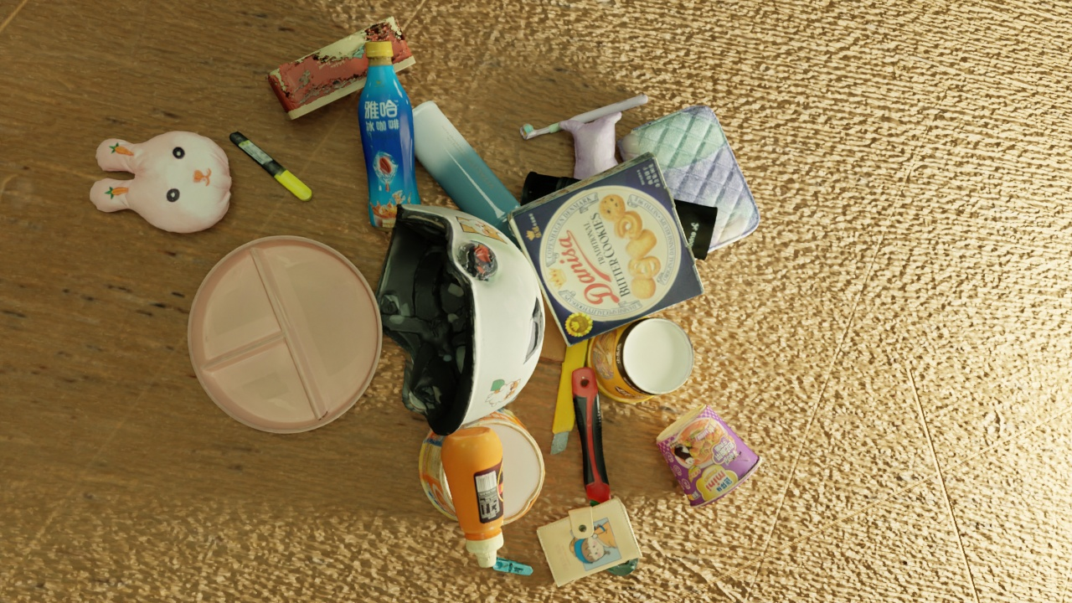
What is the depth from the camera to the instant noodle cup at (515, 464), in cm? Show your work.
Edges: (418, 466), (545, 467)
True span parallel to the image plane ≈ 15.1 cm
Apparent span = √((545 − 418)² + (467 − 466)²) = 127 px
Focal length ≈ 770 px
Depth = focal length × true span ÷ apparent span = 770 × 15.1 ÷ 127 = 91.6 cm
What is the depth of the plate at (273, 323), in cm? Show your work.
Edges: (284, 236), (284, 433)
True span parallel to the image plane ≈ 23.2 cm
Apparent span = 433 − 236 = 197 px
Depth = focal length × true span ÷ apparent span = 770 × 23.2 ÷ 197 = 90.7 cm
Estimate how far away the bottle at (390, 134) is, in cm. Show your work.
Edges: (374, 41), (391, 228)
True span parallel to the image plane ≈ 22.4 cm
Apparent span = √((391 − 374)² + (228 − 41)²) = 188 px
Depth = focal length × true span ÷ apparent span = 770 × 22.4 ÷ 188 = 91.7 cm
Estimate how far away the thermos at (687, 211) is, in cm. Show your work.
Edges: (521, 194), (712, 234)
True span parallel to the image plane ≈ 25.0 cm
Apparent span = √((712 − 521)² + (234 − 194)²) = 195 px
Depth = focal length × true span ÷ apparent span = 770 × 25.0 ÷ 195 = 98.7 cm
